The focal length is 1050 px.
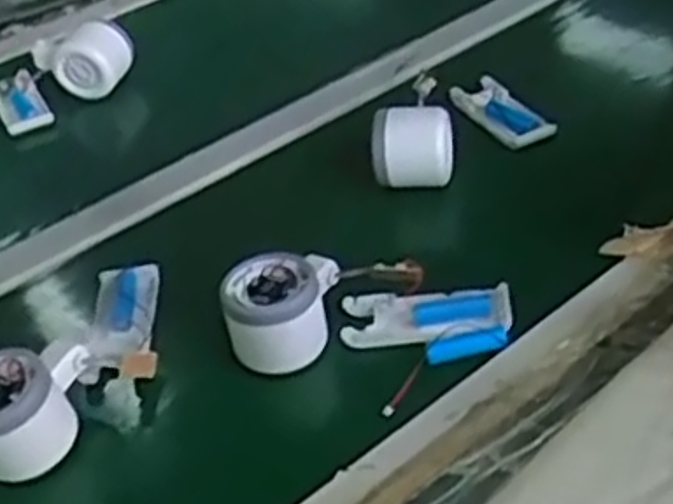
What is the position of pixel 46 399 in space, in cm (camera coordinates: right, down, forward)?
(-16.3, 8.4, 61.0)

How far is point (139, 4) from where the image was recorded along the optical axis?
1152mm

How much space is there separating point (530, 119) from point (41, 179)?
1.543 ft

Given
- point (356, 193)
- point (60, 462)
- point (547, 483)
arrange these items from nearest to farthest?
point (547, 483)
point (60, 462)
point (356, 193)

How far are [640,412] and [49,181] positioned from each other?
0.641 metres

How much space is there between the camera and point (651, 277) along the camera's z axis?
0.635m

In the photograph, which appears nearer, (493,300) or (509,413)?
(509,413)

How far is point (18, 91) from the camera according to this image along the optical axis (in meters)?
0.955

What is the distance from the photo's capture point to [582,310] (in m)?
0.636

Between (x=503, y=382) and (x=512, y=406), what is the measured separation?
24 mm

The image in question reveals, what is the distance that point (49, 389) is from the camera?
605 millimetres

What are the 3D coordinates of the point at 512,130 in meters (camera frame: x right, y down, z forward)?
(0.137, -0.095, 0.804)

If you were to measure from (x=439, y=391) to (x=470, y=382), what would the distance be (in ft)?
0.063

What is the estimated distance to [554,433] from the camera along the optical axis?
1.839 ft

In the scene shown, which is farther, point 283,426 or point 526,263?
point 526,263

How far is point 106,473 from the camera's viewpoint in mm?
644

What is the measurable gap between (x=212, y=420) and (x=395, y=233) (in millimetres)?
222

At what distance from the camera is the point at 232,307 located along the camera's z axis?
24.26 inches

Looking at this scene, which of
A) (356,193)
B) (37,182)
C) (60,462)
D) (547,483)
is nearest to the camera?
(547,483)

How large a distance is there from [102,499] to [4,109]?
434 mm

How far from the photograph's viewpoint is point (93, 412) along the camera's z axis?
637 mm

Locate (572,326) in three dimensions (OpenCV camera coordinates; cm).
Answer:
(14.4, 4.6, 63.0)

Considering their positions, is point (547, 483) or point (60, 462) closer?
point (547, 483)
